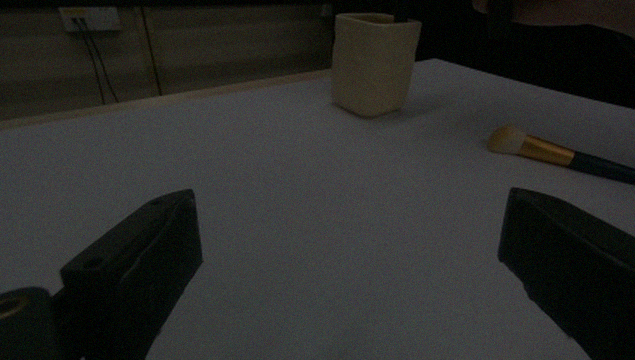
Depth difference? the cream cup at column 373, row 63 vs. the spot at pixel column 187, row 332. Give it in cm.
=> 19.7
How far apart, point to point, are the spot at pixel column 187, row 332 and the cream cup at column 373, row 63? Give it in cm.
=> 31.4
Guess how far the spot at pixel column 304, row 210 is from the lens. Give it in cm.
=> 25.0
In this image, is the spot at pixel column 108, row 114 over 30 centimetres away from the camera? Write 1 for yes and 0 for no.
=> 1
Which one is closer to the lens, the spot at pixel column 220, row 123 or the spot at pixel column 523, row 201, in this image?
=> spot at pixel column 523, row 201
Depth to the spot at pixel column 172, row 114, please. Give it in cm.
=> 38.5
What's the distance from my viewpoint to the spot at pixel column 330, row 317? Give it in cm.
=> 17.6
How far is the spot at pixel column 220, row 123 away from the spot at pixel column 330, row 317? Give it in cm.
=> 26.7
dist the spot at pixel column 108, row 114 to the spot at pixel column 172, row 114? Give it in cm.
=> 7.1
